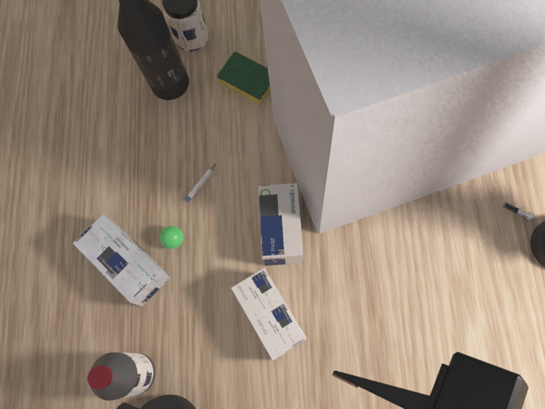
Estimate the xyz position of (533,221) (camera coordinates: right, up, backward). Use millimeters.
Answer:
(449, -29, -864)

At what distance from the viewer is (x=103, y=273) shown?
0.809 metres

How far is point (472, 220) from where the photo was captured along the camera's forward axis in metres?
0.871

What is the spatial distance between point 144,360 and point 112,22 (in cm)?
67.6

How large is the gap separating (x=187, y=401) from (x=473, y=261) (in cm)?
52.4

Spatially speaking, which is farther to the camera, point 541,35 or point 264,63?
point 264,63

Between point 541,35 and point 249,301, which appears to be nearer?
point 541,35

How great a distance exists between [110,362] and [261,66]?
0.579 m

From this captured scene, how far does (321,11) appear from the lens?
486 mm

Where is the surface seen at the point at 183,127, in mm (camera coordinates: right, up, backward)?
(-169, 147, -954)

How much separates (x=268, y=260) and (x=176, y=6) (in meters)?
0.479

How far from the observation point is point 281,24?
0.537m

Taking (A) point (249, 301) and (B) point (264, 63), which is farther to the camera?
(B) point (264, 63)

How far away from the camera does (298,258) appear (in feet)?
2.697

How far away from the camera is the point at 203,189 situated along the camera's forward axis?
0.915m

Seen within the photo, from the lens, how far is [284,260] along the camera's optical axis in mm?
827

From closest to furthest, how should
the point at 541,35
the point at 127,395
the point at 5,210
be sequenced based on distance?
the point at 541,35
the point at 127,395
the point at 5,210

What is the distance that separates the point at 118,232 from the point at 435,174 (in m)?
0.515

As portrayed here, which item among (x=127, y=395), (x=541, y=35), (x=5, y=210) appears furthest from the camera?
(x=5, y=210)

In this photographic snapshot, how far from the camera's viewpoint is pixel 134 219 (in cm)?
90.6

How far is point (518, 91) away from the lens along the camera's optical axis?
0.555 m

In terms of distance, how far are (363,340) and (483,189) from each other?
1.111 ft

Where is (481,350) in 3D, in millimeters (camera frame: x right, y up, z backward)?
(337, -234, -809)
